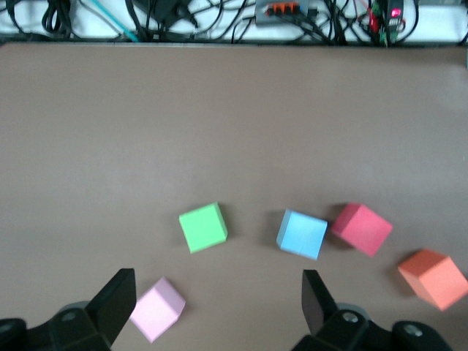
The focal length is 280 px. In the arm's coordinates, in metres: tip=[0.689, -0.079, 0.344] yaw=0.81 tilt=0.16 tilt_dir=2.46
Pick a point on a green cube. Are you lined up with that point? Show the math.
Green cube: pixel (203, 226)
Spot straight below the gripper: (234, 226)
Offset right in the picture ≈ -0.047 m
Offset up in the picture ≈ 0.008 m
Picture right, in the arm's axes = (cos(yaw), sin(yaw)) = (cos(0.81), sin(0.81)) = (0.689, 0.724)
Picture up, in the arm's axes = (-sin(yaw), cos(yaw)) = (-0.724, 0.689)
Move = offset right × picture right + offset up × picture up = -0.047 × (0.689, 0.724) + 0.008 × (-0.724, 0.689) = (-0.038, -0.029) m
Target = tip + move = (0.689, -0.079) + (-0.038, -0.029) = (0.651, -0.108) m
Length of the move = √((-0.038)² + (-0.029)²) = 0.048 m
Lined up (within 0.02 m)? 0.048 ≥ 0.02, so no
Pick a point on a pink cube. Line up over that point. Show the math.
Pink cube: pixel (158, 308)
Spot straight below the gripper: (234, 226)
Offset right in the picture ≈ -0.124 m
Offset up in the picture ≈ -0.124 m
Picture right, in the arm's axes = (cos(yaw), sin(yaw)) = (cos(0.81), sin(0.81)) = (0.689, 0.724)
Picture up, in the arm's axes = (-sin(yaw), cos(yaw)) = (-0.724, 0.689)
Move = offset right × picture right + offset up × picture up = -0.124 × (0.689, 0.724) + (-0.124) × (-0.724, 0.689) = (0.004, -0.175) m
Target = tip + move = (0.689, -0.079) + (0.004, -0.175) = (0.693, -0.254) m
Length of the move = √(0.004² + (-0.175)²) = 0.175 m
Lined up already (within 0.02 m)? 0.175 ≥ 0.02, so no
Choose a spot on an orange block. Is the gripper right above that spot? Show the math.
Orange block: pixel (429, 270)
Spot straight below the gripper: (234, 226)
Offset right in the picture ≈ 0.309 m
Offset up in the picture ≈ -0.071 m
Picture right, in the arm's axes = (cos(yaw), sin(yaw)) = (cos(0.81), sin(0.81)) = (0.689, 0.724)
Picture up, in the arm's axes = (-sin(yaw), cos(yaw)) = (-0.724, 0.689)
Move = offset right × picture right + offset up × picture up = 0.309 × (0.689, 0.724) + (-0.071) × (-0.724, 0.689) = (0.264, 0.175) m
Target = tip + move = (0.689, -0.079) + (0.264, 0.175) = (0.953, 0.096) m
Length of the move = √(0.264² + 0.175²) = 0.317 m
Lined up (within 0.02 m)? 0.317 ≥ 0.02, so no
